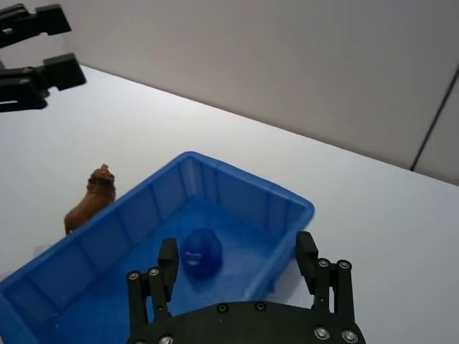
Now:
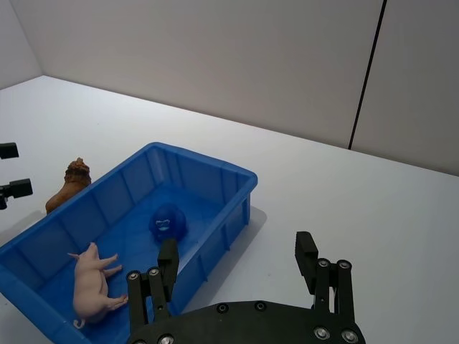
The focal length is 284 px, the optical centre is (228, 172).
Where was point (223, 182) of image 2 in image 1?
[269, 207]
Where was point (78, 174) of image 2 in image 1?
[102, 184]
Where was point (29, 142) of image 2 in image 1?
[53, 135]
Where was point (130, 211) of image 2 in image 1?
[158, 229]
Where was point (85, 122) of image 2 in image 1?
[112, 117]
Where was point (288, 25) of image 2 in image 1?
[356, 20]
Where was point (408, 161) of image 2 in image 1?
out of view
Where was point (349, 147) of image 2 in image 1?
[412, 168]
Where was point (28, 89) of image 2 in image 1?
hidden
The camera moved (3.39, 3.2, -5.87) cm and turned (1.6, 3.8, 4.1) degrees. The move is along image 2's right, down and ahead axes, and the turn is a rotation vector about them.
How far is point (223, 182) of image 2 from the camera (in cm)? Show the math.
Match in image 1: (269, 207)
Lens distortion: small
Corrected for the turn = (269, 207) rotated by (-1.6, -3.8, -4.1) degrees = (253, 212)
Parallax in x = 253 - 223 = 30 px
Pixels from centre = 253 - 228 = 25 px
Depth = (focal length * move right - pixels from centre * move ahead) / parallax = (284 * 3.39 - 25 * (-5.87)) / 30 = (962.76 - (-146.75)) / 30 = 1109.51 / 30 = 37.0 cm
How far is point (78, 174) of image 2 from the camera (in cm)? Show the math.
Match in image 1: (102, 184)
Lens distortion: small
Corrected for the turn = (102, 184) rotated by (-1.6, -3.8, -4.1) degrees = (80, 202)
Parallax in y = 202 - 174 = 28 px
Pixels from centre = 202 - 172 = 30 px
Depth = (focal length * move down - pixels from centre * move ahead) / parallax = (284 * 3.2 - 30 * (-5.87)) / 28 = (908.8 - (-176.1)) / 28 = 1084.9 / 28 = 38.7 cm
